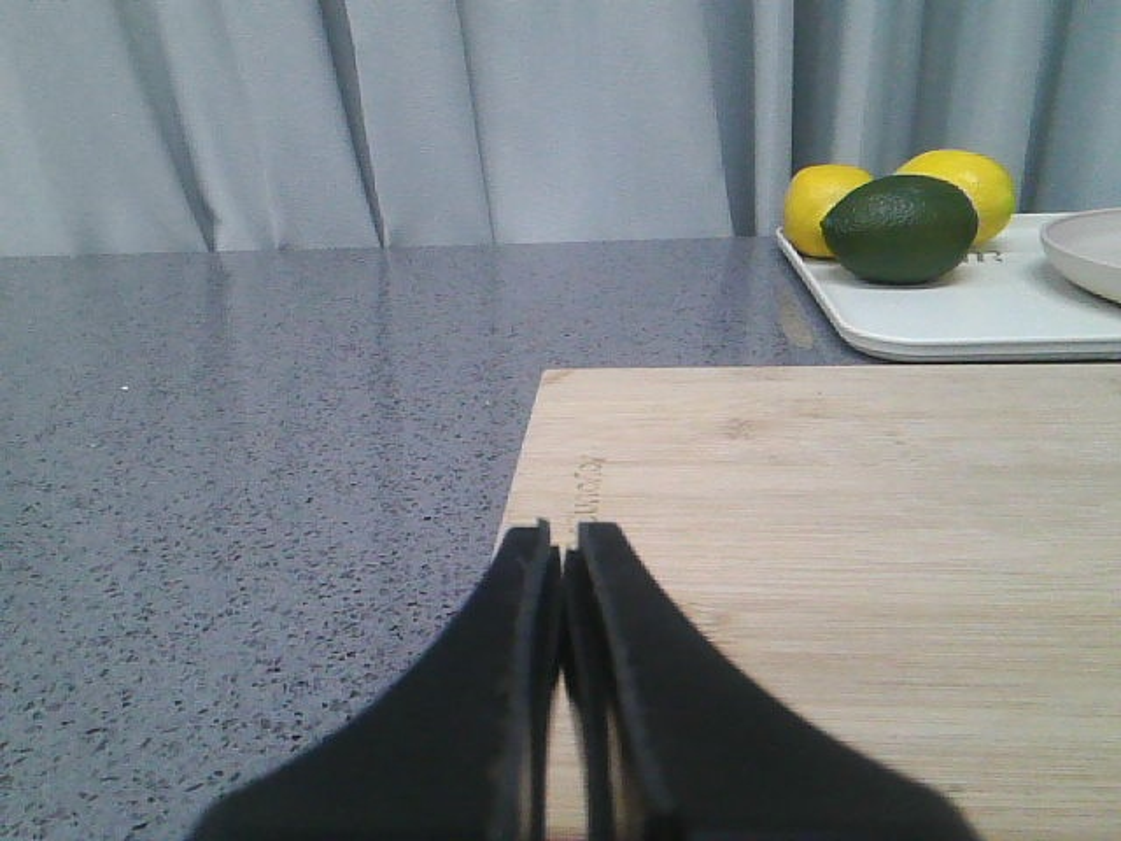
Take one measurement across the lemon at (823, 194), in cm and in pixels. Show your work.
Actual size ≈ 5.9 cm
Edges: (797, 247), (838, 165)
Size in pixels = sqrt((838 - 797)^2 + (247 - 165)^2) = 92 px
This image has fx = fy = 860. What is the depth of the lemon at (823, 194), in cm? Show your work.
Depth = focal length * actual size / size in pixels = 860 * 5.9 / 92 = 55.2 cm
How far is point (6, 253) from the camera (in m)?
0.699
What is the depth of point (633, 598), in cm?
9.8
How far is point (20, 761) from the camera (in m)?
0.208
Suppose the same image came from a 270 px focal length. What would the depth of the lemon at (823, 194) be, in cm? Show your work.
Depth = focal length * actual size / size in pixels = 270 * 5.9 / 92 = 17.3 cm
